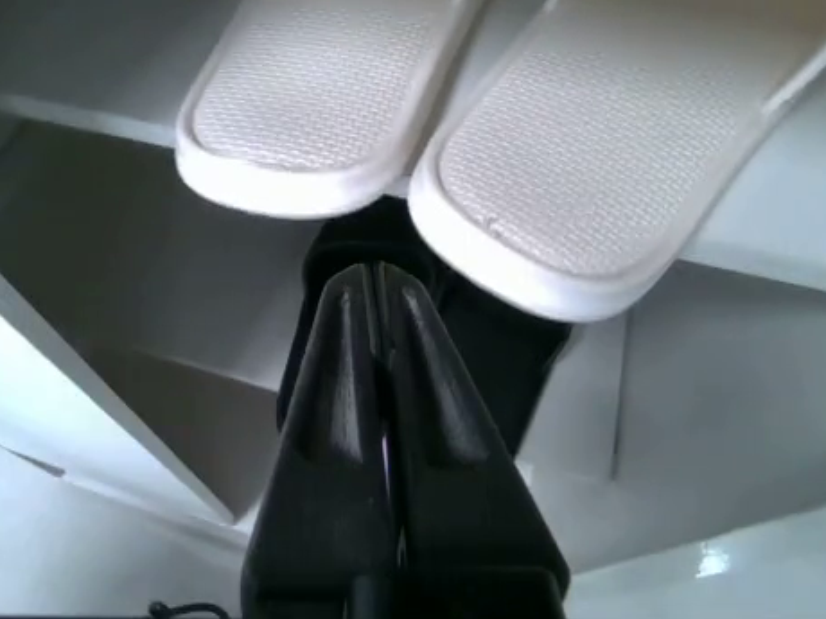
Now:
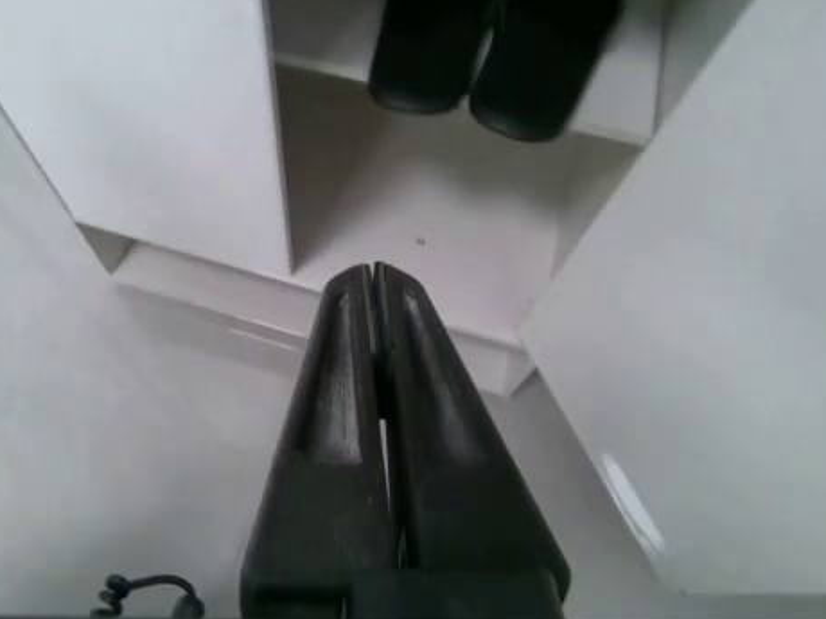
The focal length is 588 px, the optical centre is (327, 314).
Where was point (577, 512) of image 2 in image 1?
out of view
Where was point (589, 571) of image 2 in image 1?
out of view
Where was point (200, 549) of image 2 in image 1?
out of view
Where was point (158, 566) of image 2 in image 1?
out of view
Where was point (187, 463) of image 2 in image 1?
out of view
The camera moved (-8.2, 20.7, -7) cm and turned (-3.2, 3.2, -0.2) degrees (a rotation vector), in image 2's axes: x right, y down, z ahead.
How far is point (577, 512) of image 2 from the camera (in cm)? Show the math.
Same point in image 1: out of view, so can't triangulate
Estimated depth ~ 67.1 cm
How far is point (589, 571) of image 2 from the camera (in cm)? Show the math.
Same point in image 1: out of view, so can't triangulate
Estimated depth ~ 64.2 cm
